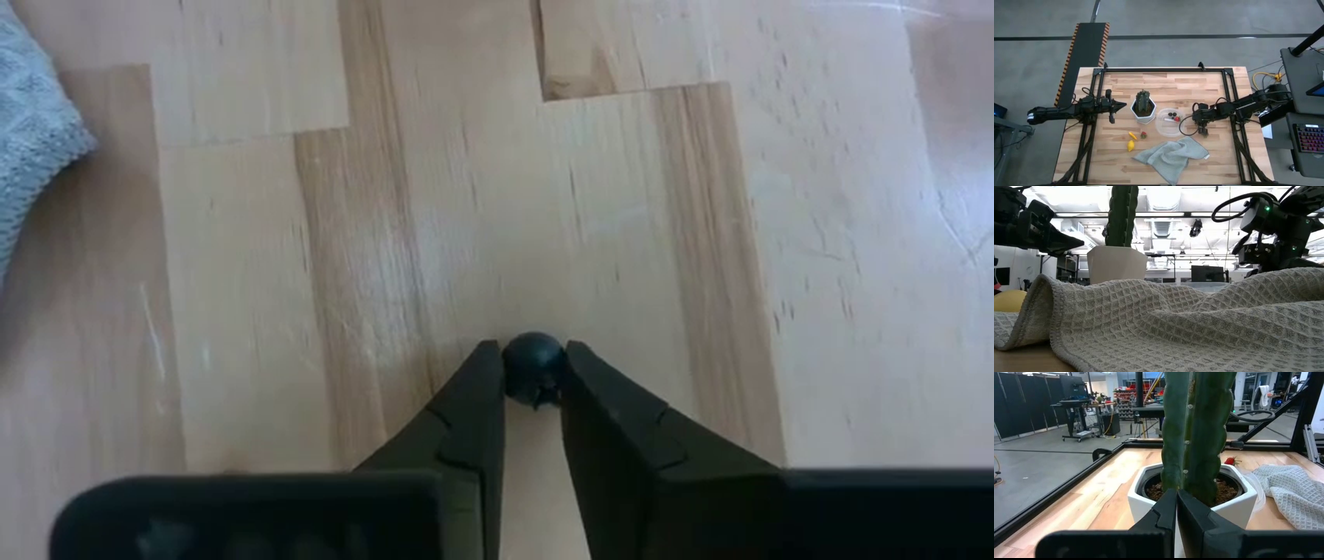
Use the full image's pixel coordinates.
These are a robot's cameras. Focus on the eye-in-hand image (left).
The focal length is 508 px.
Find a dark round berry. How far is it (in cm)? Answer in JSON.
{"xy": [533, 358], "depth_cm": 10.6}
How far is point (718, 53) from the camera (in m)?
0.117
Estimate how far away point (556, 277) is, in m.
0.114
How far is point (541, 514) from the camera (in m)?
0.112
